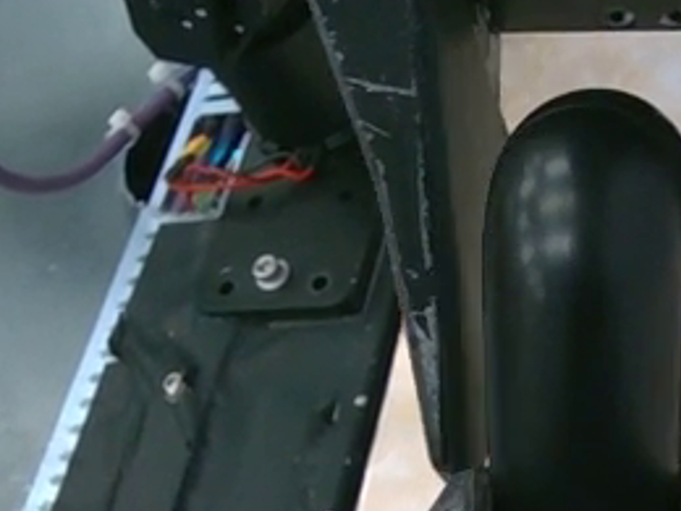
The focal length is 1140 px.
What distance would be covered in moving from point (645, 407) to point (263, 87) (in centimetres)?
33.6

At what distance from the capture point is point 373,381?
1.335 feet

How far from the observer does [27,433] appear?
465mm

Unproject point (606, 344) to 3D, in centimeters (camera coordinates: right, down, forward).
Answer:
(2.8, 0.9, 12.0)

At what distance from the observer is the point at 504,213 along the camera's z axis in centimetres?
12.6

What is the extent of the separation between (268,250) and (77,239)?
104 millimetres

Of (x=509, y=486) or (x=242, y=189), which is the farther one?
(x=242, y=189)

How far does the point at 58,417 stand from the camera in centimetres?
46.2

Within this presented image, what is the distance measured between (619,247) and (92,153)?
429mm

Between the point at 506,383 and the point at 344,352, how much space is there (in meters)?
0.294

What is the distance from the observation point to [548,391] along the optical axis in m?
0.122

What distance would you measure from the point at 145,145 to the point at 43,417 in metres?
0.133

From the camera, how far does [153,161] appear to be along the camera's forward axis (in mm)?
528

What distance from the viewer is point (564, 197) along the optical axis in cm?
12.1

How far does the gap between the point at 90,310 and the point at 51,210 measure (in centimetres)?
6.8

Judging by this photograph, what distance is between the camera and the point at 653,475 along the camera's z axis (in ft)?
0.403

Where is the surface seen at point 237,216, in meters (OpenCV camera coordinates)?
(-0.037, -0.015, 0.472)

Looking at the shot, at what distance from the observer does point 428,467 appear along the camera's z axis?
37.6cm

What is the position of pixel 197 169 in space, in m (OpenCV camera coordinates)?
(-0.055, -0.035, 0.502)
